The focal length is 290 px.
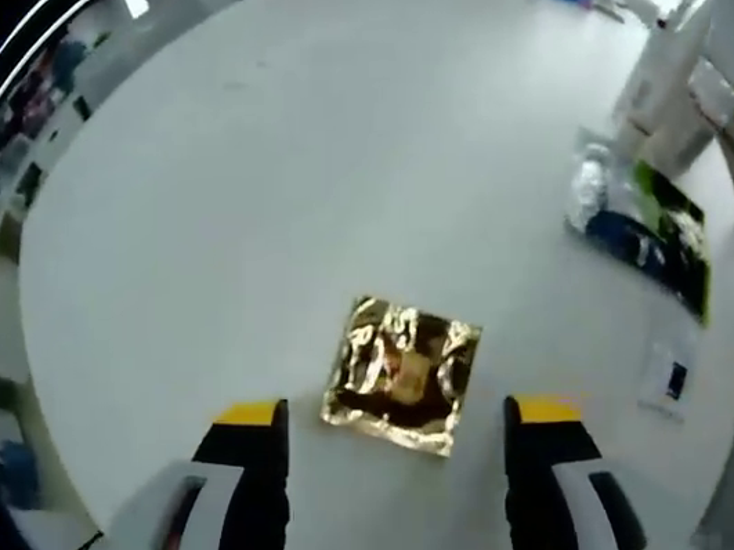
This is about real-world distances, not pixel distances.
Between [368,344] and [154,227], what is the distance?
189 mm

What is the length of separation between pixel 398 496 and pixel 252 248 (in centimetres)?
15.4

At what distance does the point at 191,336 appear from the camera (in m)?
0.148

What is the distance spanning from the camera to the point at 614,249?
13.3 centimetres

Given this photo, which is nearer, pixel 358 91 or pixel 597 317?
pixel 597 317

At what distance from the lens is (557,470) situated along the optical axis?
5.3cm

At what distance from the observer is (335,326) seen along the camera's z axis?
141 mm

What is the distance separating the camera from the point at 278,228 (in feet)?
0.544

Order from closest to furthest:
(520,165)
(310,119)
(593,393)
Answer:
(593,393), (520,165), (310,119)

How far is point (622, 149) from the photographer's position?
16.0cm

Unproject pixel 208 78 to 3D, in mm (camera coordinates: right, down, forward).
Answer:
(-208, -248, 270)

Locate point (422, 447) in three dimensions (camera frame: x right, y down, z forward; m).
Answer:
(0.024, 0.079, 0.116)

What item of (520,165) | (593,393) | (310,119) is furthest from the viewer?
(310,119)

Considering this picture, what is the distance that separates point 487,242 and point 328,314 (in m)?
0.091

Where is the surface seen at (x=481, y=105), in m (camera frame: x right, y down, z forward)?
(0.087, -0.132, 0.188)

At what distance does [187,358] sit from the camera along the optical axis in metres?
0.143

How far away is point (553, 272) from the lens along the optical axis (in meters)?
0.136

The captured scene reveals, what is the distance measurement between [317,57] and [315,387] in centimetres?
30.4

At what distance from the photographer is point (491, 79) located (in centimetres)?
20.2

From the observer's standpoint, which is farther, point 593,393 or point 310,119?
point 310,119

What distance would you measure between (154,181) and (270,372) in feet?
0.684

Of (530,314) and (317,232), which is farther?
(317,232)

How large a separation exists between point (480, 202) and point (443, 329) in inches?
3.04
